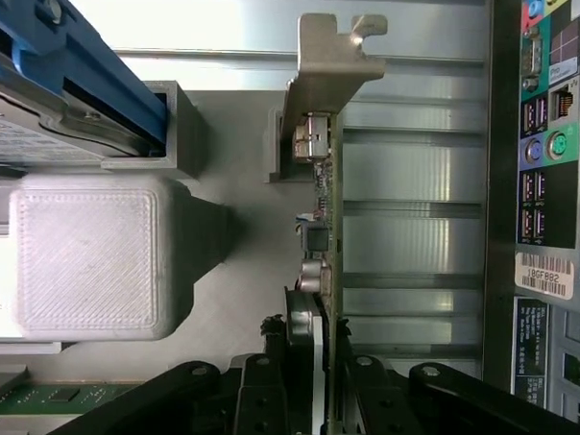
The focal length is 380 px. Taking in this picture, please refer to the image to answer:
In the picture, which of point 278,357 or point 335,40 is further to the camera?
point 278,357

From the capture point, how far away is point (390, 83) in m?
0.21

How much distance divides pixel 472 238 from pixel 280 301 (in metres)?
0.11

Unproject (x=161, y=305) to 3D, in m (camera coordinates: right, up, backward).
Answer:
(-0.021, -0.015, -0.062)

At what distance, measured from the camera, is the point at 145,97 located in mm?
140

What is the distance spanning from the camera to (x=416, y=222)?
21.0 centimetres

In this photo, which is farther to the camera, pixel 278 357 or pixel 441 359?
pixel 441 359

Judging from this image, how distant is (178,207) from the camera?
0.07 m

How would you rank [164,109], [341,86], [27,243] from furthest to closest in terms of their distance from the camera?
1. [164,109]
2. [341,86]
3. [27,243]

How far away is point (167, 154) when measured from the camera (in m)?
0.16

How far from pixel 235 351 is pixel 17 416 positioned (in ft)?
0.34

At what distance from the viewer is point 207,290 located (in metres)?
0.20

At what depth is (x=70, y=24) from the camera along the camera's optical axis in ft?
0.28

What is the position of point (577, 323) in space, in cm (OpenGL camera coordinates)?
(13.8, -5.1, -18.2)

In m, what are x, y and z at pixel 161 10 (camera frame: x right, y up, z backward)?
(-0.071, 0.115, -0.207)

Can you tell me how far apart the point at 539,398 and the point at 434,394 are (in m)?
0.15

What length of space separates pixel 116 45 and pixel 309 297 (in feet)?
0.57

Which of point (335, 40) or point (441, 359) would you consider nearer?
point (335, 40)

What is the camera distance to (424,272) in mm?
210

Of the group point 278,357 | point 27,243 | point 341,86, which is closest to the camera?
point 27,243

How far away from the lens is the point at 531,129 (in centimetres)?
18.6

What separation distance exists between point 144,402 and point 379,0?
221 millimetres

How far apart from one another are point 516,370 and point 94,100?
0.23 meters
